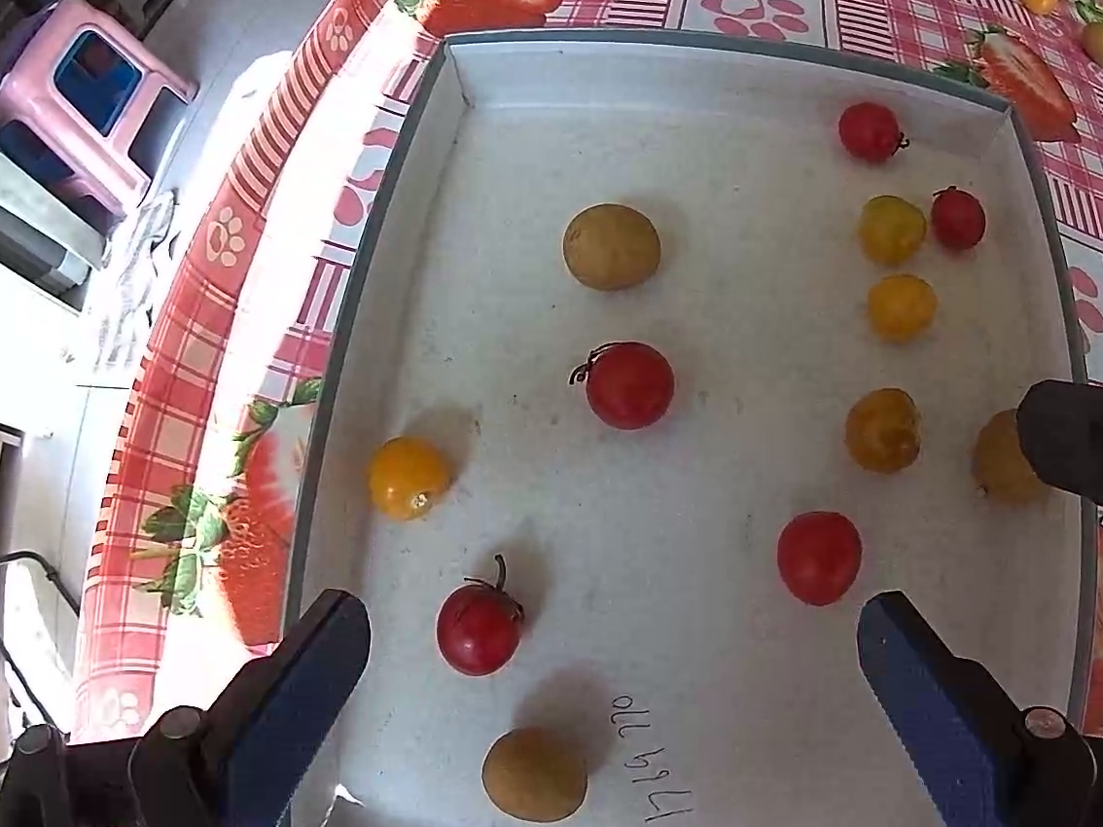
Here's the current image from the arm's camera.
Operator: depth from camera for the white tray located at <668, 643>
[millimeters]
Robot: 153 millimeters
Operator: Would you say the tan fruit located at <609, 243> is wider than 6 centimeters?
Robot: no
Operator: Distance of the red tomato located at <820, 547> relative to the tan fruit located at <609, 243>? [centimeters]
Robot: 9.8 centimeters
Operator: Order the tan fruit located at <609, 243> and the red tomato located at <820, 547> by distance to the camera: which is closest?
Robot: the red tomato
